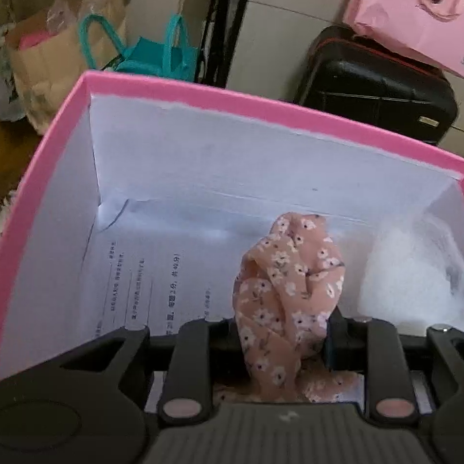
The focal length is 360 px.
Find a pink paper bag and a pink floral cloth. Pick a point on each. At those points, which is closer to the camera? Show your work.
Pink paper bag: pixel (421, 2), depth ~ 63.1 cm
Pink floral cloth: pixel (289, 281), depth ~ 11.0 cm
Compare the depths: 11.0 < 63.1
Answer: pink floral cloth
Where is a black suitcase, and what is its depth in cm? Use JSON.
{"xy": [354, 79], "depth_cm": 70.9}
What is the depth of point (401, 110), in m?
0.748
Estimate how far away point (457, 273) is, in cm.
12.7
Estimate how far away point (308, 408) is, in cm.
6.0
